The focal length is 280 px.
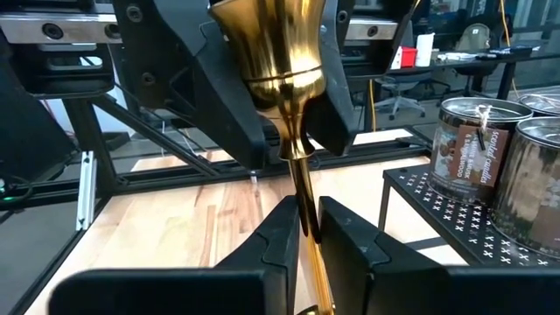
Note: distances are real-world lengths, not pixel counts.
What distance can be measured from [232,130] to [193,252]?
1.355 feet

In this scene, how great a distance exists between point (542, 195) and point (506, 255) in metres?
0.053

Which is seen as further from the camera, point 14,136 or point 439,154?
point 14,136

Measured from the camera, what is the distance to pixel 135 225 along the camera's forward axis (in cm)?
51.3

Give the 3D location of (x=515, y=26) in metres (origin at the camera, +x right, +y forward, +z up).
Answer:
(3.096, 3.779, 1.790)

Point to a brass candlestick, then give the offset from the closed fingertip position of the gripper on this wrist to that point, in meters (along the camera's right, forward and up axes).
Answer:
(279, 65), offset (-0.012, -0.031, 0.045)

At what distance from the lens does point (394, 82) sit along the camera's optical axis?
11.347 feet

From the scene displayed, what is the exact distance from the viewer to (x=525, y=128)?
22.4 cm

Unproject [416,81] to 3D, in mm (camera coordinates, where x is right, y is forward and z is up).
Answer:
(1649, 3551, 977)

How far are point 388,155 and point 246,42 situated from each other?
2.153 ft

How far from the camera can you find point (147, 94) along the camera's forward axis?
0.353 feet

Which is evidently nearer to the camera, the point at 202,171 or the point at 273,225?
the point at 273,225

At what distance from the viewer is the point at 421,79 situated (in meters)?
3.561

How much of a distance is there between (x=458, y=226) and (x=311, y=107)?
235 millimetres

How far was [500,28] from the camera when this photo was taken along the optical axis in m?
3.358

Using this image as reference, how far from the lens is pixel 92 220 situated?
531mm

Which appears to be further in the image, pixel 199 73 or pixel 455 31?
pixel 455 31

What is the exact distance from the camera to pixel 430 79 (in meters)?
3.611
